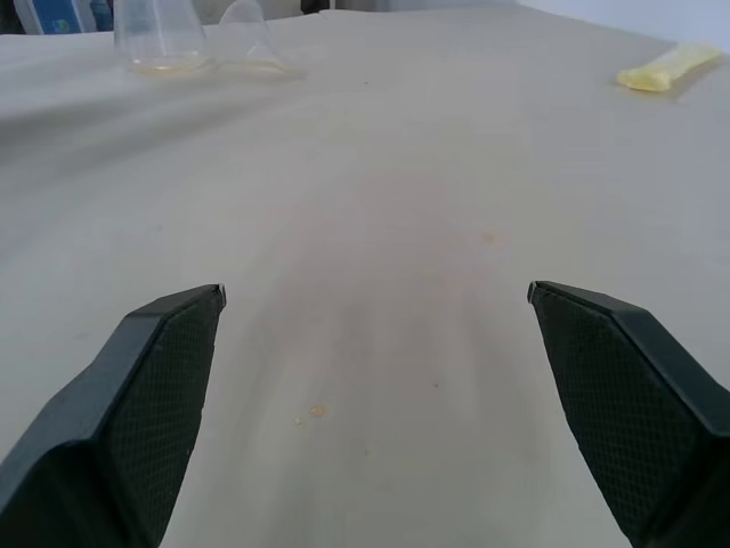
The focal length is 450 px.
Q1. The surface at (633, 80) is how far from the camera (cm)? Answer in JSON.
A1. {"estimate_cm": 43.9}

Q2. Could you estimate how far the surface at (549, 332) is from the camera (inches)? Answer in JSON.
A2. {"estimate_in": 3.8}

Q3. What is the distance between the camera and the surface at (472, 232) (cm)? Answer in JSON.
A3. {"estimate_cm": 22.6}

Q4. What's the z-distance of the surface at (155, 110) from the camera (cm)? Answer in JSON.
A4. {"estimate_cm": 35.2}

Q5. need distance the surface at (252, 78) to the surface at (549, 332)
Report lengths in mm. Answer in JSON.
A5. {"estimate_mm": 404}

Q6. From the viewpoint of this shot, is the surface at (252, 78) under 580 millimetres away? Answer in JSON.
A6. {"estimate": true}

